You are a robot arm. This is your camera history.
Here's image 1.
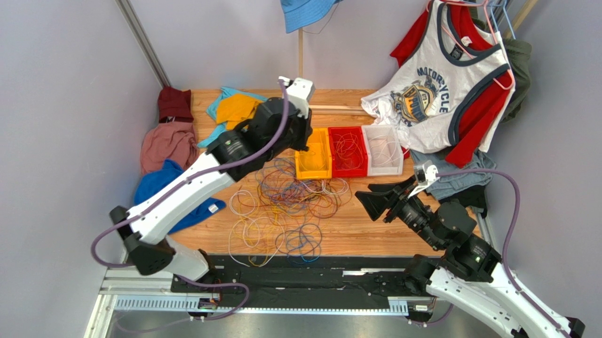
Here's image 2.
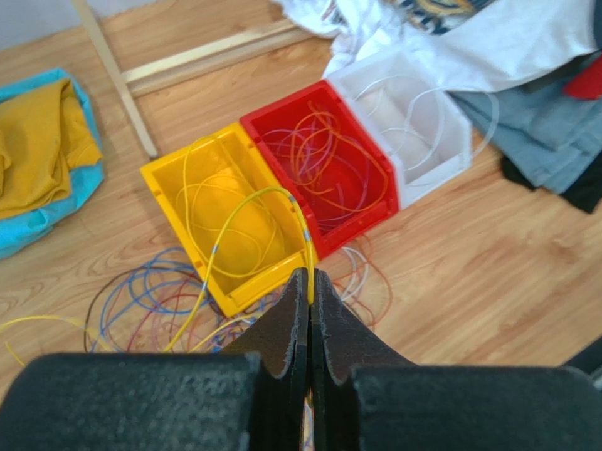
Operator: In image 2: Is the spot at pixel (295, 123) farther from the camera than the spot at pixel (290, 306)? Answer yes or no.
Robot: Yes
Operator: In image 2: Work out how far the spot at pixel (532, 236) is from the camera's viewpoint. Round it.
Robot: 54 centimeters
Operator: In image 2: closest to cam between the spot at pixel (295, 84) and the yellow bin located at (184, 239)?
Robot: The yellow bin located at (184, 239)
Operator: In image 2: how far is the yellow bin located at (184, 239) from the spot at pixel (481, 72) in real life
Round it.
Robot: 44 centimeters
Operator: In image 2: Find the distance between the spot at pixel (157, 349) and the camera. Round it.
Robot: 46 centimeters
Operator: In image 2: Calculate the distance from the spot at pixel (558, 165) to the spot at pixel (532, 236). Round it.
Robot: 10 centimeters
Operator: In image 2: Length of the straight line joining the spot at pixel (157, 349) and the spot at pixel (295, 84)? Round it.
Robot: 39 centimeters
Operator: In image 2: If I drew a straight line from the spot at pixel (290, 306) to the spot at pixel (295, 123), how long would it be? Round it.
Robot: 42 centimeters
